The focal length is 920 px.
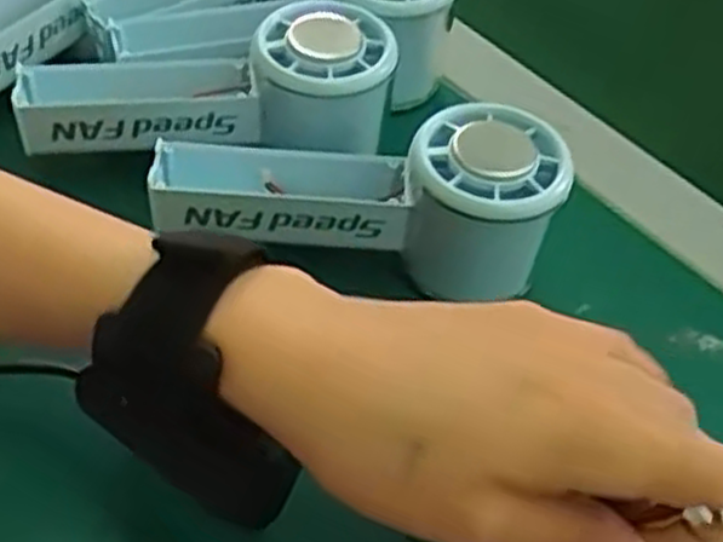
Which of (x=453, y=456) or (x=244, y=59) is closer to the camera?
(x=453, y=456)

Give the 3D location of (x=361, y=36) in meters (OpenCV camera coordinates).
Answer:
(0.000, -0.093, 0.372)

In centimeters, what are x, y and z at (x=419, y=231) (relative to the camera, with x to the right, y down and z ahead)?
(2.1, -1.4, 34.2)

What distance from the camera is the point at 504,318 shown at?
0.248 metres

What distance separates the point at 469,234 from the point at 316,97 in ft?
0.273

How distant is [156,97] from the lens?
14.68 inches

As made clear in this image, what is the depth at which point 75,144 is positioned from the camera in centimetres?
37.5

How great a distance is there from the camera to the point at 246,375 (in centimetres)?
22.5

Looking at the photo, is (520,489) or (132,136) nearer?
(520,489)

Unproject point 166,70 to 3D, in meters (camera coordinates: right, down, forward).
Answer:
(-0.081, -0.083, 0.385)

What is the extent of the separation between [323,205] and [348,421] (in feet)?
0.431

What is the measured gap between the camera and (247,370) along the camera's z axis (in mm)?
225

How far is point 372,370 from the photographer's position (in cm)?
22.5

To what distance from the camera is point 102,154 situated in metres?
0.381

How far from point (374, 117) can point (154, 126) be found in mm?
91

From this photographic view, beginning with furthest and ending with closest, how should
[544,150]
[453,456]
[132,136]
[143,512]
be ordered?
[132,136]
[544,150]
[143,512]
[453,456]

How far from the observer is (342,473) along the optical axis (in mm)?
222

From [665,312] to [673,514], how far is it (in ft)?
0.539

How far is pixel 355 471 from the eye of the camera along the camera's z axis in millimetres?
220

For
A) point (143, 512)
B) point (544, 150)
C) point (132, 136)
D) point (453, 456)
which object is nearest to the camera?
point (453, 456)

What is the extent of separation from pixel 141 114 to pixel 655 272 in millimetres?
217

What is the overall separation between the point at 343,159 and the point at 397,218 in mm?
34
